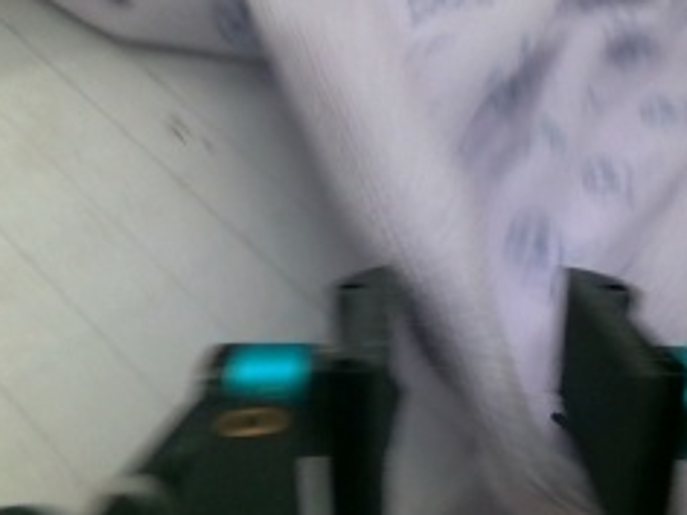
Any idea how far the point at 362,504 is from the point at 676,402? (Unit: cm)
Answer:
4.0cm
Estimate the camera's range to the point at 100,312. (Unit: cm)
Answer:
13.9cm
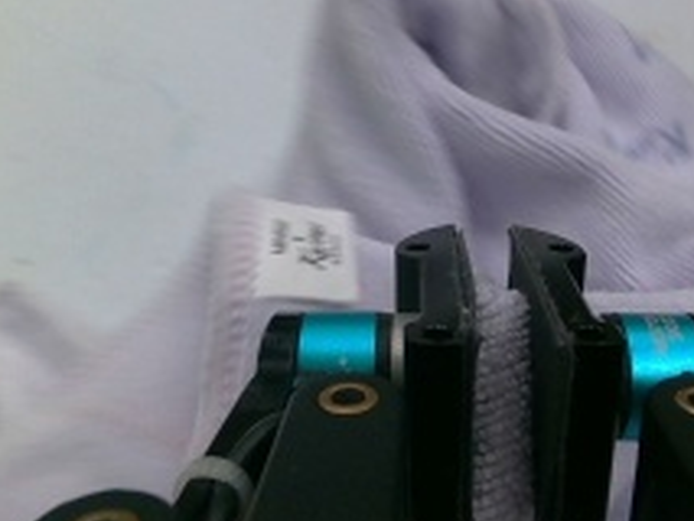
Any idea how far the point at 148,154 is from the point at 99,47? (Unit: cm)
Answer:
5.7cm
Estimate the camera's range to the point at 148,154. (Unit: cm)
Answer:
23.2cm
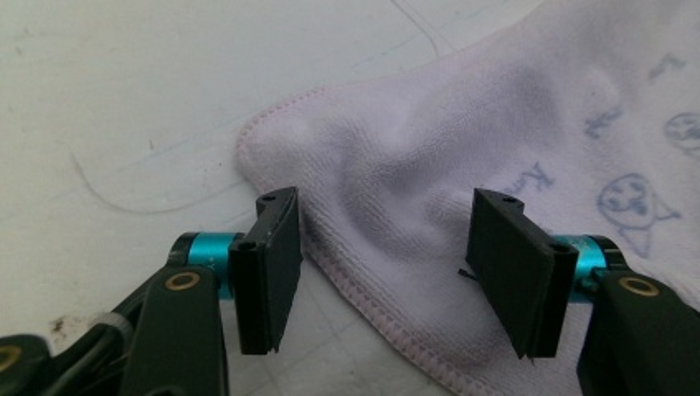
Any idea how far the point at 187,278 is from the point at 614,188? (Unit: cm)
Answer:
12.5cm
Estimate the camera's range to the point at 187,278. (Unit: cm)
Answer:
6.6cm
